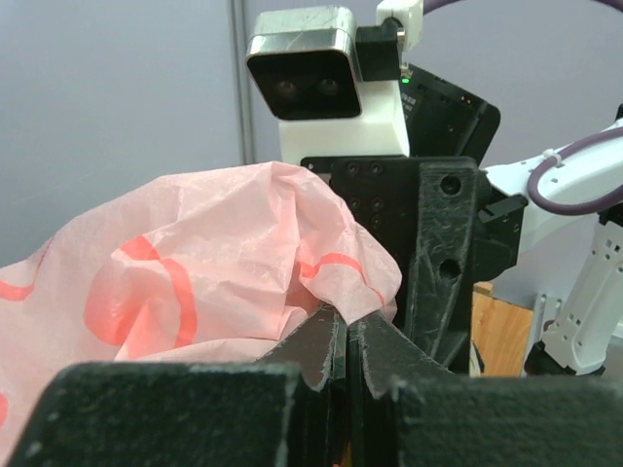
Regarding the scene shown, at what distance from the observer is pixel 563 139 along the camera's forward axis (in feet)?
2.25

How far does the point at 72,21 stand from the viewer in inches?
25.84

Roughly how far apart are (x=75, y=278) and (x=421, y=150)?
0.596ft

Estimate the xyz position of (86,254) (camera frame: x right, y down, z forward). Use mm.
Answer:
(-59, 6, 117)

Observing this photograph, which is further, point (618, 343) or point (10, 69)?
point (618, 343)

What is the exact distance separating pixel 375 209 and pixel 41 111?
658 mm

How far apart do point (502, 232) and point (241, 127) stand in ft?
2.77

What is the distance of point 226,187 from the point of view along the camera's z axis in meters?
0.11

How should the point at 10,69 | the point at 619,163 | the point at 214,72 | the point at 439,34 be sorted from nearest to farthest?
the point at 619,163 < the point at 10,69 < the point at 439,34 < the point at 214,72

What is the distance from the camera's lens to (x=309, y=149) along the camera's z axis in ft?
0.62

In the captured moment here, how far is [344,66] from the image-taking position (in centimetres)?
15.4

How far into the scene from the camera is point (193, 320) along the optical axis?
103 mm

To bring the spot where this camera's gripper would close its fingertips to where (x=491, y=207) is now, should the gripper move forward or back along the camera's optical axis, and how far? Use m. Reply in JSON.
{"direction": "forward", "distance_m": 0.134}

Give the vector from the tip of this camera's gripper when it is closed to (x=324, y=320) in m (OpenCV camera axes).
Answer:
(-0.010, 0.002, -0.047)

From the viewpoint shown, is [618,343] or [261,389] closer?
[261,389]

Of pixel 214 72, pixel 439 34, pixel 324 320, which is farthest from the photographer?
pixel 214 72

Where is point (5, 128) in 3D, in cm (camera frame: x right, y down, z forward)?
(-42.1, -14.5, 62.0)

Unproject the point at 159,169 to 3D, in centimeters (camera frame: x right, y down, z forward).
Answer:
(-30.0, -12.7, 86.7)

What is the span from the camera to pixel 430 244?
15.3cm

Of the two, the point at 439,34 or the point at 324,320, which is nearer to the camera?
the point at 324,320

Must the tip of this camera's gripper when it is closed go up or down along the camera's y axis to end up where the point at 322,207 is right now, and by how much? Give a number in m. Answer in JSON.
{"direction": "up", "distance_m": 0.026}

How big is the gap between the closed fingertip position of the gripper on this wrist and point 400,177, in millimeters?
52

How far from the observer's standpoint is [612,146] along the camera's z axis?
0.32 meters

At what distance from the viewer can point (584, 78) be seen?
631 millimetres

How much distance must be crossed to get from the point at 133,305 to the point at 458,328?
0.368 feet

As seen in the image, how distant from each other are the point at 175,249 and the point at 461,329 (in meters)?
0.11

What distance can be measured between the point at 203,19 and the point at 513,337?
0.85 meters
